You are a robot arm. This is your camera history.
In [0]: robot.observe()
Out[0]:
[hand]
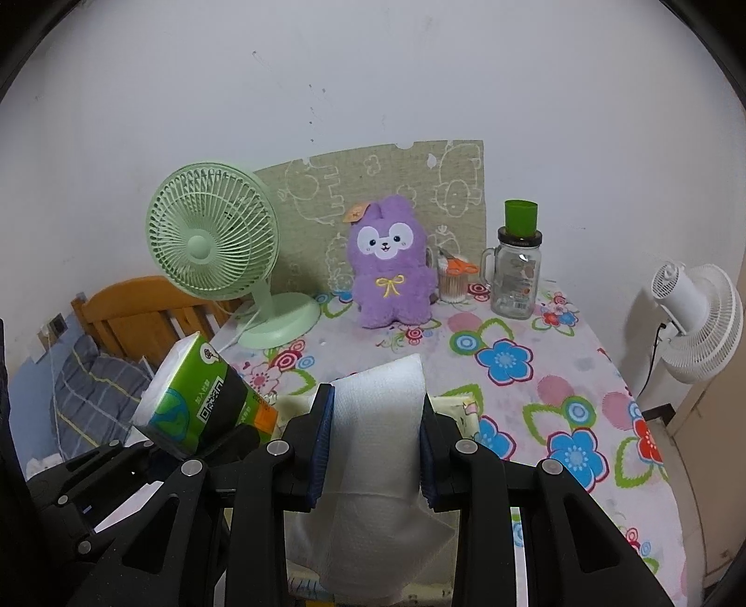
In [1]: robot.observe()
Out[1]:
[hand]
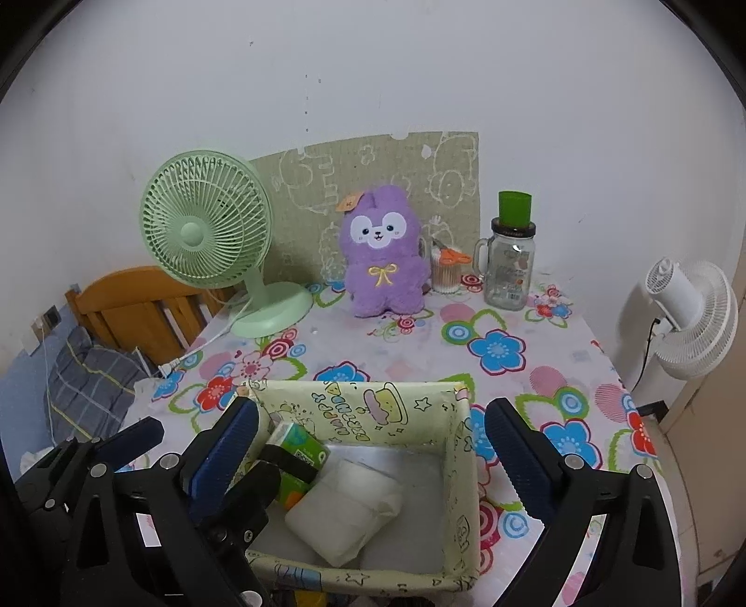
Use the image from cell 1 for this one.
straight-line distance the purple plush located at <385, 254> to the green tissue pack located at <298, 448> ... 305 mm
